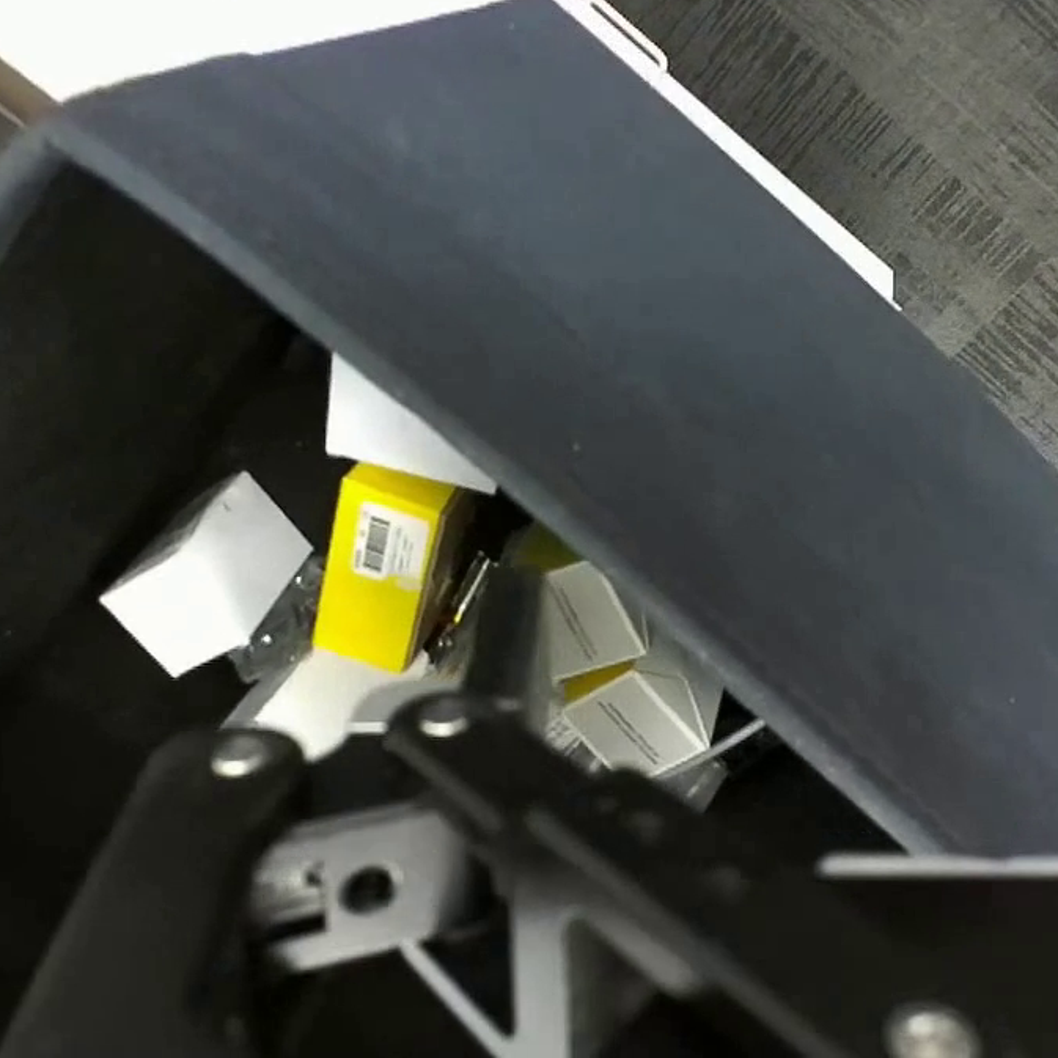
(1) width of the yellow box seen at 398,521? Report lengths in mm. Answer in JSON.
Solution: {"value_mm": 55}
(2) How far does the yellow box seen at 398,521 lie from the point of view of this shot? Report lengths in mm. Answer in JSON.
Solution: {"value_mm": 509}
